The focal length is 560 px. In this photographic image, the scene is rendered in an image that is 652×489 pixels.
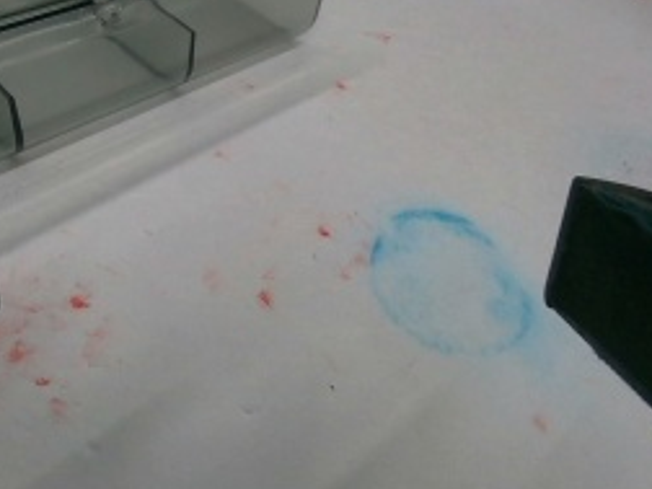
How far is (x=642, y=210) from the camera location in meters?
0.078

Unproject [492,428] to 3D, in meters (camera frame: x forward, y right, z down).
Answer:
(0.137, 0.038, 0.042)

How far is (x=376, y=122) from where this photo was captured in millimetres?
200

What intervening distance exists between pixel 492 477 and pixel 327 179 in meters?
0.092

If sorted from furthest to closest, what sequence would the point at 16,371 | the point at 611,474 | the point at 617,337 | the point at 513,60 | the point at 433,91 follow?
1. the point at 513,60
2. the point at 433,91
3. the point at 611,474
4. the point at 16,371
5. the point at 617,337

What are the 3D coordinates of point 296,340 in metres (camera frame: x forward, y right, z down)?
(0.138, -0.008, 0.023)

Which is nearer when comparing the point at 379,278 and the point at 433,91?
the point at 379,278

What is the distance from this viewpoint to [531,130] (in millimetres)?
217

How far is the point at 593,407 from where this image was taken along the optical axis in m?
0.148

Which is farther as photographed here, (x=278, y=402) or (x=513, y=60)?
(x=513, y=60)

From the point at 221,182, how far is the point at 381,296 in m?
0.057

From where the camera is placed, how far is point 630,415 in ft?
0.489

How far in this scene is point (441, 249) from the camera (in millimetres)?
169

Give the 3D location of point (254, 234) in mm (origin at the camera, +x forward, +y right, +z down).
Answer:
(156, -20, -3)

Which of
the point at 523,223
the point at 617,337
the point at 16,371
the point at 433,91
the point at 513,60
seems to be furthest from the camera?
the point at 513,60

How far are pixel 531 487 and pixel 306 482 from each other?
0.050 m

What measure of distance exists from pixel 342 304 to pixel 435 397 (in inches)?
1.24

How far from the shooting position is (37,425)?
11.0cm

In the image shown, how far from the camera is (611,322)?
8.2 cm

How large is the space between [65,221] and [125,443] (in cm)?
6.3

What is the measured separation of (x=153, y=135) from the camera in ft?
0.558

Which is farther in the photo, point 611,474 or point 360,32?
point 360,32

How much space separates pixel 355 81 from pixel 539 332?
0.110m
